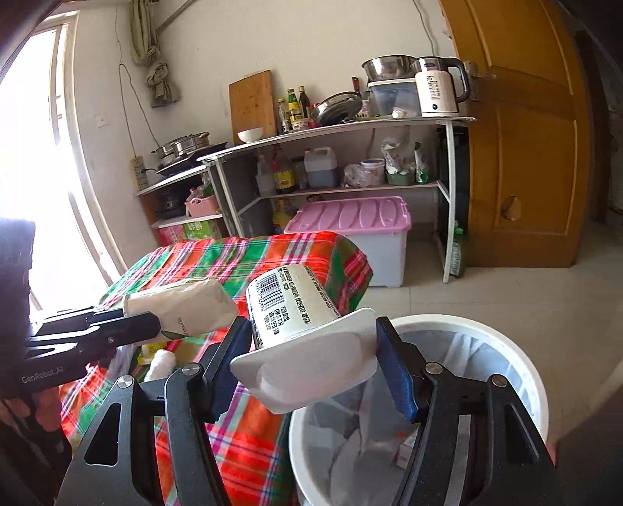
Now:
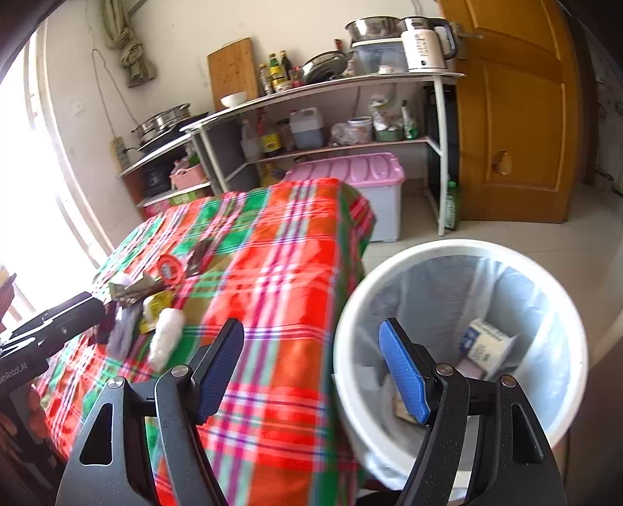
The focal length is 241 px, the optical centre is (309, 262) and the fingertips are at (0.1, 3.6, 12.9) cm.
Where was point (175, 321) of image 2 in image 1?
[166, 362]
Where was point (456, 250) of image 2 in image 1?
[430, 325]
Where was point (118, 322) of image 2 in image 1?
[119, 352]
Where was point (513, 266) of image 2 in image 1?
[488, 343]
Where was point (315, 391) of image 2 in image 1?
[272, 443]
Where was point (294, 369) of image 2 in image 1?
[256, 422]
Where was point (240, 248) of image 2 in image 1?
[233, 300]
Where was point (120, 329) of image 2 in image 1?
[119, 358]
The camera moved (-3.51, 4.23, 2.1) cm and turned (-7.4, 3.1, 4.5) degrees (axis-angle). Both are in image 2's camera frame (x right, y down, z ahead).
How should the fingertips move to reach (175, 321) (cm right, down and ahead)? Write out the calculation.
Same point in image 1: (166, 362)
Lens distortion: too large to triangulate
Depth ~ 21.9 cm
Right of the camera ~ -14.2 cm
Down from the camera ~ 6.3 cm
Offset = (right, down, depth) - fingertips = (-14.2, 6.3, 21.9) - (0.1, 3.6, 12.9) = (-14.3, 2.7, 9.0) cm
Between the fingers? no
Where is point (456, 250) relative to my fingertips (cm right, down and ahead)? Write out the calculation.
Same point in image 1: (430, 325)
Lens distortion: too large to triangulate
Depth ~ 23.1 cm
Right of the camera ~ 16.2 cm
Down from the camera ~ -1.3 cm
Offset = (right, down, depth) - fingertips = (16.2, -1.3, 23.1) - (0.1, 3.6, 12.9) = (16.1, -4.9, 10.2) cm
Between the fingers? no
